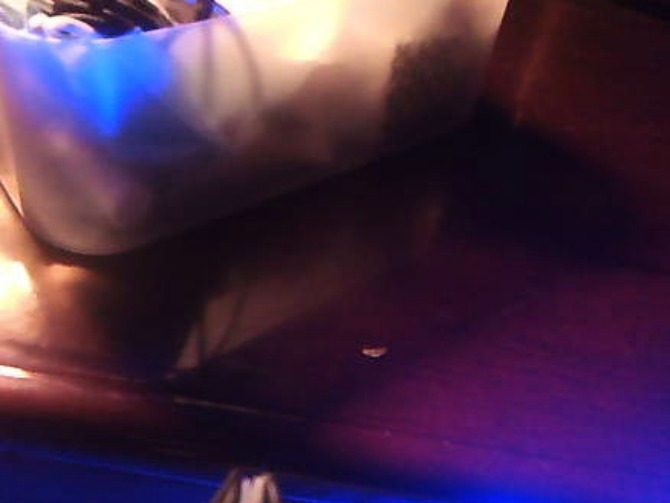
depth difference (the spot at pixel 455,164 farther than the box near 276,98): 6.8 cm
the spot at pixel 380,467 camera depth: 20.2 cm
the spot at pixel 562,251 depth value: 27.8 cm
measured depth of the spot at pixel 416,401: 21.8 cm
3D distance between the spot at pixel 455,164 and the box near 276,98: 10.2 cm
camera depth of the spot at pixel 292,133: 26.0 cm
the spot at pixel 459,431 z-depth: 21.3 cm
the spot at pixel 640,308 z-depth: 26.2 cm
